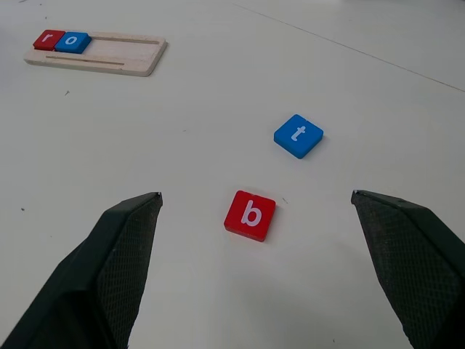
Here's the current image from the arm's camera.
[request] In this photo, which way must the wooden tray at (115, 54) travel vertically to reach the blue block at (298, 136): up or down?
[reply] down
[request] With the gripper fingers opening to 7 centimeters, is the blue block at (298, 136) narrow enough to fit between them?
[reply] yep
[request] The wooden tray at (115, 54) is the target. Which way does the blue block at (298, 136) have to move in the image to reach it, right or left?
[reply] left
